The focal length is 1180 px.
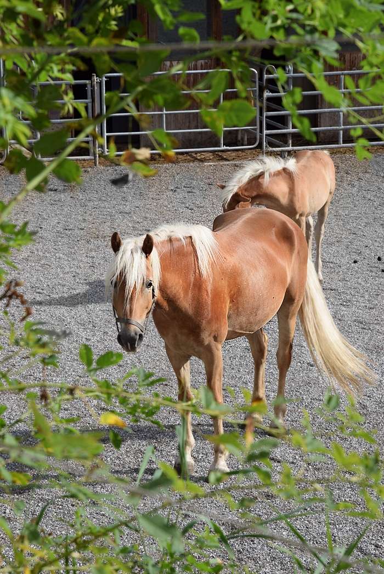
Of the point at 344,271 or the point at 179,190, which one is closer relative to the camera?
the point at 344,271

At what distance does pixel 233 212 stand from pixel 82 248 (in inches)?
271

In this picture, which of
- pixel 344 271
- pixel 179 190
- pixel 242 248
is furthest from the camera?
pixel 179 190

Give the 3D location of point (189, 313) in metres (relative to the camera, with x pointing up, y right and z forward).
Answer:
(-0.14, -0.01, 6.11)

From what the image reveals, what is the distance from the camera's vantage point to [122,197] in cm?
1809

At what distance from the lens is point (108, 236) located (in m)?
15.3

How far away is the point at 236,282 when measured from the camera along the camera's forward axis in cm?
655

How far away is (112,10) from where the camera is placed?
8.29 ft

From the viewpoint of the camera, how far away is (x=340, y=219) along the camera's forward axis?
1681 cm

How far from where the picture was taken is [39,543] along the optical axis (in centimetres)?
230

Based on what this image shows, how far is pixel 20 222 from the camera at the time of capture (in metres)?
15.8

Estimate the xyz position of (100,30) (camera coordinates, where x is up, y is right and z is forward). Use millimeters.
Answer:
(456, -162, 2104)

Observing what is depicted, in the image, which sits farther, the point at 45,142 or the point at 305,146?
the point at 305,146

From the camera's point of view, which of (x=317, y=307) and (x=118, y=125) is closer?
(x=317, y=307)

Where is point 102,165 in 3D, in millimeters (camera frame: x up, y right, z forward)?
(2050, -1510, 19922)

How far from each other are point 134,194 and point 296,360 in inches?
351

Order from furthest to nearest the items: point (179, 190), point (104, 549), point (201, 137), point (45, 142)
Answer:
point (201, 137) > point (179, 190) > point (104, 549) > point (45, 142)

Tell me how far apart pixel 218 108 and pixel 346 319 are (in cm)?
940

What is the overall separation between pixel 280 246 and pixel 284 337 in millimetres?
691

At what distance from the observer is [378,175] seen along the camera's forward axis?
20.0m

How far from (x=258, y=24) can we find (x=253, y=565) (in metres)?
3.99

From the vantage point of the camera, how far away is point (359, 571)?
202 inches

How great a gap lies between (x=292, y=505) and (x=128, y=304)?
1.48 metres
